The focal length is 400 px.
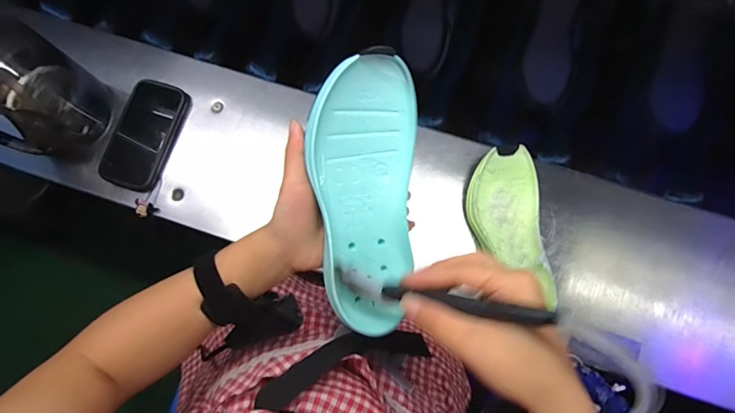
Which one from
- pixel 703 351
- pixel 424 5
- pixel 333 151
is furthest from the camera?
pixel 424 5

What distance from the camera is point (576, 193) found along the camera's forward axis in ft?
1.790

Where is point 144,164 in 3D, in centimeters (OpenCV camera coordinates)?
(-31.1, -5.8, 55.7)

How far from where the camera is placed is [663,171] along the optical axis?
2.006ft

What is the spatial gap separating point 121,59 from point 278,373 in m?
0.543

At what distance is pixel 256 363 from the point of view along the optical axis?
0.395 m

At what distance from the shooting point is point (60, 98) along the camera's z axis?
0.532 m

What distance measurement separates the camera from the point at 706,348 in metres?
0.501

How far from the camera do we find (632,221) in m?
0.537

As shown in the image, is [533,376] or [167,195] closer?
[533,376]

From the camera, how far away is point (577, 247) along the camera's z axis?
1.731 feet

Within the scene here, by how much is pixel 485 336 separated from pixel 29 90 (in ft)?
2.032

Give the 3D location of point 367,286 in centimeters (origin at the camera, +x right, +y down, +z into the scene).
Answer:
(0.0, 6.2, 30.9)

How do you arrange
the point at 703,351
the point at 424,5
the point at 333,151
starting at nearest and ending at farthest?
1. the point at 333,151
2. the point at 703,351
3. the point at 424,5

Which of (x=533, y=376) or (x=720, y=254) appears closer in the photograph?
(x=533, y=376)

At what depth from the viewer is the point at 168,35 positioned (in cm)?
66.8

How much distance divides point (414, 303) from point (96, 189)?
52.2cm

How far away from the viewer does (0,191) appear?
3.805 feet

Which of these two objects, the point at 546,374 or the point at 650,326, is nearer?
the point at 546,374

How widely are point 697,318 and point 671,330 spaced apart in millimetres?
38

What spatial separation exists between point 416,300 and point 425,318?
1.3 cm

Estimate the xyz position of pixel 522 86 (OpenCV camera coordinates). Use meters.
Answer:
(0.239, -0.185, 0.615)

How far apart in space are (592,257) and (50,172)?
2.478ft
